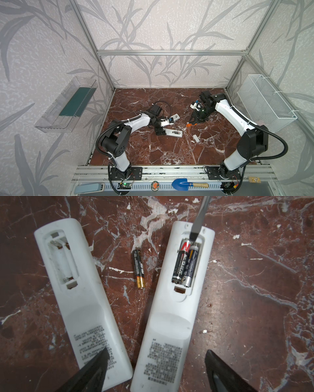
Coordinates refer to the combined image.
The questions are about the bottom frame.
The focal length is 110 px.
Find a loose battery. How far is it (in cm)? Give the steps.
Location: (139, 268)
Edges: (136, 249), (141, 287)
Apparent size = √((141 - 136)² + (287 - 249)²) = 38 px
True size ≈ 4.3 cm
Distance = focal length × true size / apparent size = 110 × 4.3 / 38 = 12.4 cm
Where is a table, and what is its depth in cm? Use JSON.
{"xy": [254, 297], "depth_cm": 13.4}
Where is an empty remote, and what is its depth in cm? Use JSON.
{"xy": [76, 301], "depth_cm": 11.6}
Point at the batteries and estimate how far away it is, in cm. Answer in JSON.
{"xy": [182, 263], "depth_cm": 11.8}
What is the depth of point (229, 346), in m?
0.130
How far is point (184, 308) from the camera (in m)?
0.114
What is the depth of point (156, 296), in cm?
11.9
